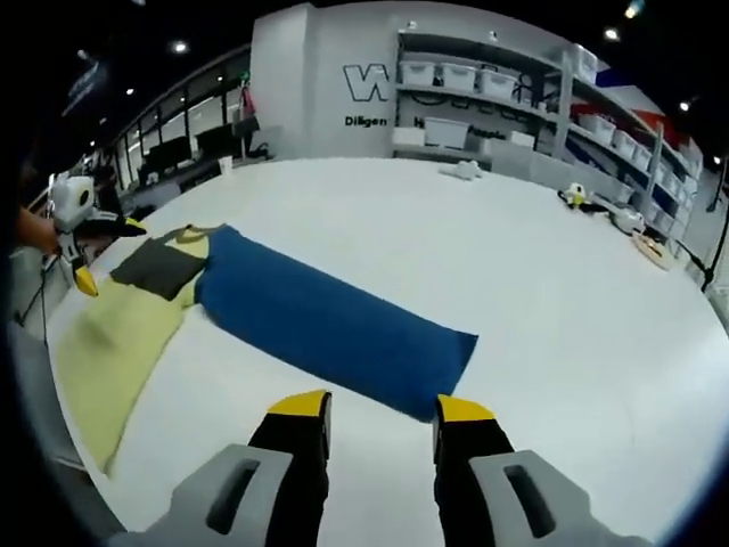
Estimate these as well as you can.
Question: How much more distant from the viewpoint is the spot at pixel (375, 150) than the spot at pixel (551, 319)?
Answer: Roughly 2096mm.

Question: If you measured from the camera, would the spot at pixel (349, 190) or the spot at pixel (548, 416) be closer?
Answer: The spot at pixel (548, 416) is in front.

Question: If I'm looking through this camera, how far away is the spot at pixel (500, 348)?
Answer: 192mm.

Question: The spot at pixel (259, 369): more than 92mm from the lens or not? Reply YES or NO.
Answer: YES

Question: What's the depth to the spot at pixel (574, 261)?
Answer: That's 319mm.

